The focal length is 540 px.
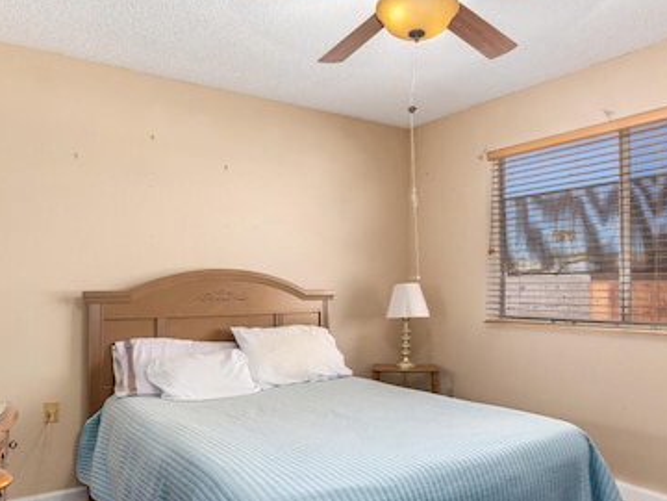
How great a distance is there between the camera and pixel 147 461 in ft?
6.93

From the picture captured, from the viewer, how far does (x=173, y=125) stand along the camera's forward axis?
11.2ft

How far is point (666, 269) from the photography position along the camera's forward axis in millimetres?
2809

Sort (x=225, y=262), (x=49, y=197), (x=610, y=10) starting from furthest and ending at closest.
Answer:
1. (x=225, y=262)
2. (x=49, y=197)
3. (x=610, y=10)

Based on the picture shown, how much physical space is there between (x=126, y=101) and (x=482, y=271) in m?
2.51

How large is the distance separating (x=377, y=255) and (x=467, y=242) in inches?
28.4

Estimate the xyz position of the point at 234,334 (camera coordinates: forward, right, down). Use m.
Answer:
(3.33, -0.61, 0.53)

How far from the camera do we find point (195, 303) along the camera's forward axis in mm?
3327

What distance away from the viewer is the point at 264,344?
3245 mm

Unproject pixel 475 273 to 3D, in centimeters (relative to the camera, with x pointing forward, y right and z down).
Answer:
(382, 101, 17)

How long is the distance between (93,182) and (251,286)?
3.60ft

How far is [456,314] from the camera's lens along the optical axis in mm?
3939

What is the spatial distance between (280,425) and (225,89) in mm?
2284

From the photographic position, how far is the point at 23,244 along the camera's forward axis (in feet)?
9.63

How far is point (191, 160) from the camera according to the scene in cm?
347

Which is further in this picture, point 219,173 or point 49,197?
point 219,173

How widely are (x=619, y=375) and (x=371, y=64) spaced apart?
2.24 metres

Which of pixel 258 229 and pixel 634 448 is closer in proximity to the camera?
pixel 634 448

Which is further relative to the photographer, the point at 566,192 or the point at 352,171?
the point at 352,171

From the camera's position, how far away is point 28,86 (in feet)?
9.87

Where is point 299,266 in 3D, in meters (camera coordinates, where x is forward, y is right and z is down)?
(3.86, -0.24, 0.12)

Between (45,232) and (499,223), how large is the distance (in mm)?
2788

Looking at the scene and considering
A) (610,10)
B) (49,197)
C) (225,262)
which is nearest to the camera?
(610,10)
